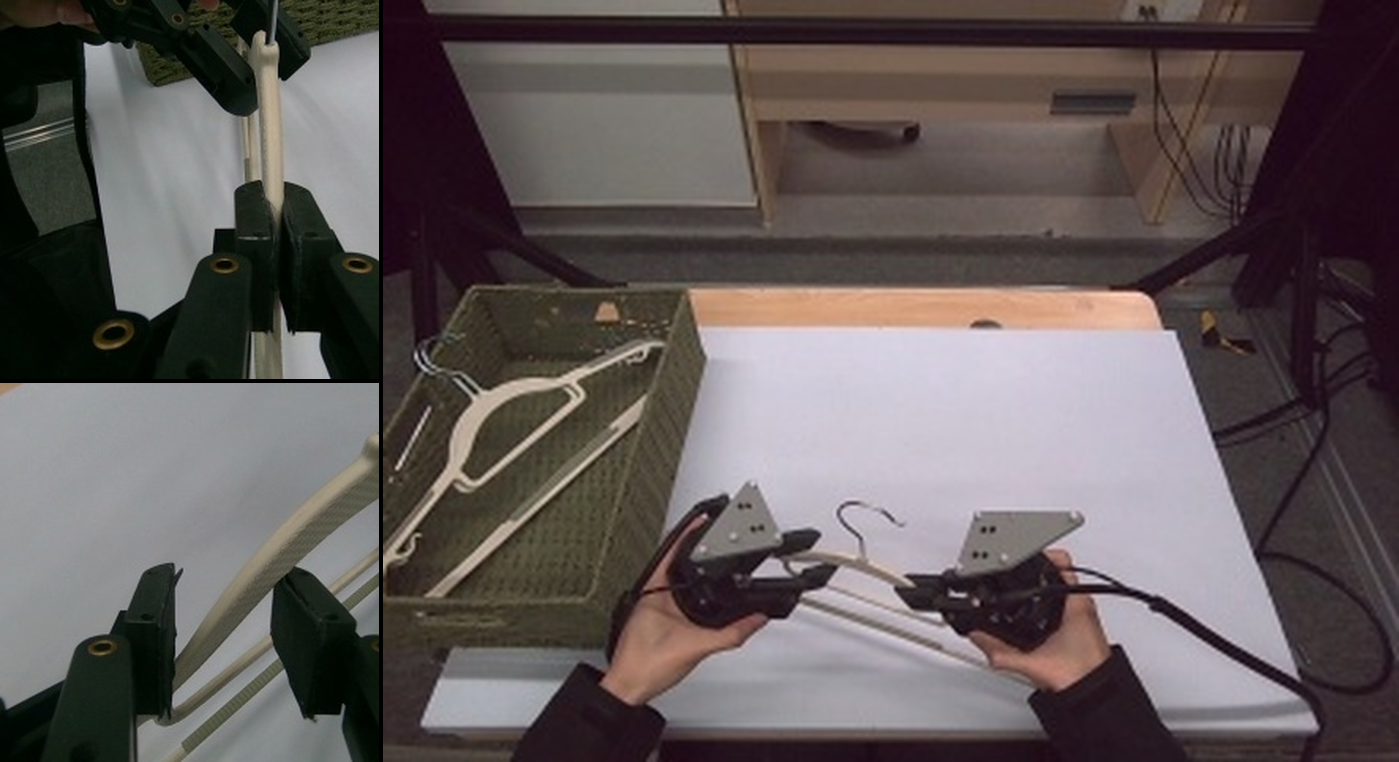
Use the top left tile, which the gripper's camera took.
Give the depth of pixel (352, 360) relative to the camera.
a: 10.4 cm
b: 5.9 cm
b
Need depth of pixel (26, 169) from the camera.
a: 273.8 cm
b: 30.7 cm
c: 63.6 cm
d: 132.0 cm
d
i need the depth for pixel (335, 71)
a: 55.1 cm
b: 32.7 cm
b
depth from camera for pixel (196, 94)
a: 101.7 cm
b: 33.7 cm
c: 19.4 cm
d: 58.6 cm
b
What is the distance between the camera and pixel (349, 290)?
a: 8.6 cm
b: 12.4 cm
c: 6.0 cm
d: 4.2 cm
c
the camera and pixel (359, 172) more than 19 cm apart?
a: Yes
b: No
a
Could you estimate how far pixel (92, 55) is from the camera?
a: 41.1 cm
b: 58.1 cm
a
